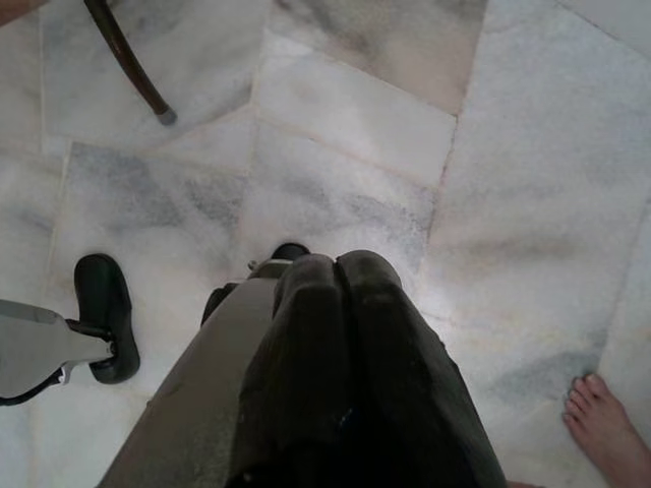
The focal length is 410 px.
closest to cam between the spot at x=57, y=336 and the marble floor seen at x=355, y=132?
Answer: Going with the spot at x=57, y=336.
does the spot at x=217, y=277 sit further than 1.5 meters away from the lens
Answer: No
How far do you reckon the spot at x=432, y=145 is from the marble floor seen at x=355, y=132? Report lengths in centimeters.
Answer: It's about 11.6 centimeters.
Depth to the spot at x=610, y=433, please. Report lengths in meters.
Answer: It's about 0.602 meters away.
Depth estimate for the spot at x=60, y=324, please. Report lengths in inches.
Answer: 17.8 inches or so.
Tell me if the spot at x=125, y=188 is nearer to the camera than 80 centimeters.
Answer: Yes
